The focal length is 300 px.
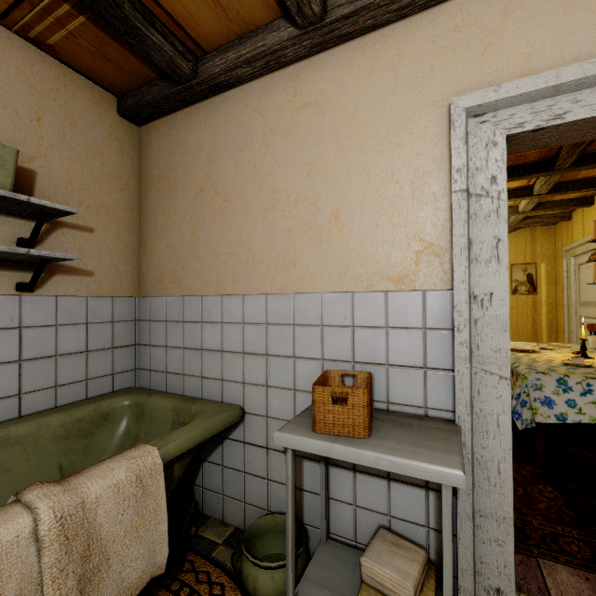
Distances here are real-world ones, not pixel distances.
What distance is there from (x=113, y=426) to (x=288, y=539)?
4.57ft

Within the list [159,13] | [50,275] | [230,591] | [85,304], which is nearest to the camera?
[230,591]

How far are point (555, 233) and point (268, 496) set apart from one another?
7.05m

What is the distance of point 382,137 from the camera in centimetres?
151

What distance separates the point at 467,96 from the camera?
4.24 feet

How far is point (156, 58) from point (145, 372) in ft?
6.72

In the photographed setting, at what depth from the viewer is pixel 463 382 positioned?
50.6 inches

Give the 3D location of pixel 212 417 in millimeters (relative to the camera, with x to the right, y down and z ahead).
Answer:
(-468, 657, 1636)

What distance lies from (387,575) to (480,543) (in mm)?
462

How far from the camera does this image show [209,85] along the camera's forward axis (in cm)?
190

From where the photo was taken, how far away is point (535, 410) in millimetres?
2135

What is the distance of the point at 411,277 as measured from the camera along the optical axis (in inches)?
56.6

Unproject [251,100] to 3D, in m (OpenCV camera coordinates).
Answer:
(-0.29, -1.24, 1.87)

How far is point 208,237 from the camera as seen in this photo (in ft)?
6.60

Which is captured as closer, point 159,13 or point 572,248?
point 159,13

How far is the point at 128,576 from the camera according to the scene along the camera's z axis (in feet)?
3.54

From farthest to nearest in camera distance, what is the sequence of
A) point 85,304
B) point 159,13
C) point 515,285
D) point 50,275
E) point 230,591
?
point 515,285
point 85,304
point 50,275
point 159,13
point 230,591

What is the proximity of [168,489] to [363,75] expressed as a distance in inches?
92.2

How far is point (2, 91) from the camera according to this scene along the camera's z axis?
1617mm

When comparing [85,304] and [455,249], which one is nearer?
[455,249]

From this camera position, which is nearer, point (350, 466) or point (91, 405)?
point (350, 466)

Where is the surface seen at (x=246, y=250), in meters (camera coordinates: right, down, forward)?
(-0.32, -0.30, 1.87)

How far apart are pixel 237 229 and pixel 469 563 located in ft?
6.65
